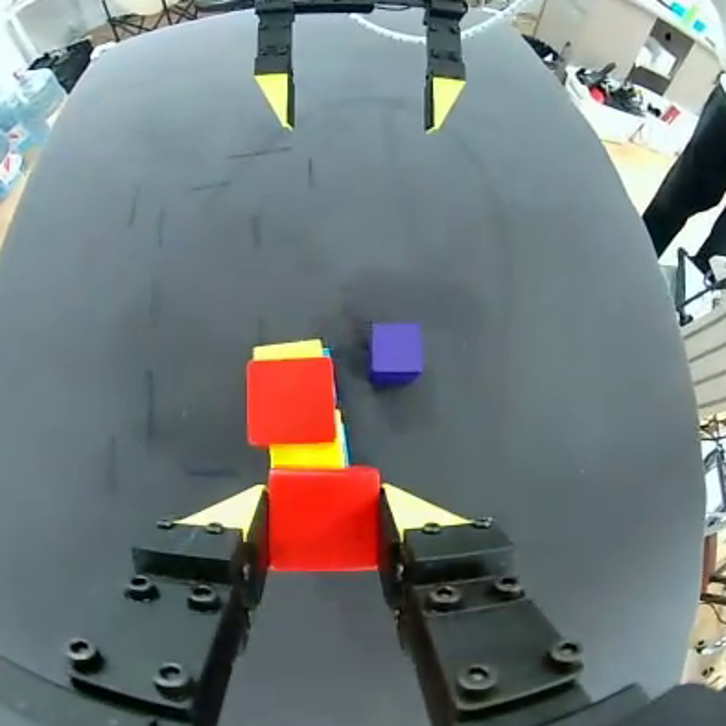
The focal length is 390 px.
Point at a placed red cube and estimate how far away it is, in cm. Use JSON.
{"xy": [292, 400], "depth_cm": 13.1}
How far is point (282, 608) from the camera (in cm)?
20.8
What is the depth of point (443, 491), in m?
0.23
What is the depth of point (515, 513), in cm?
22.1
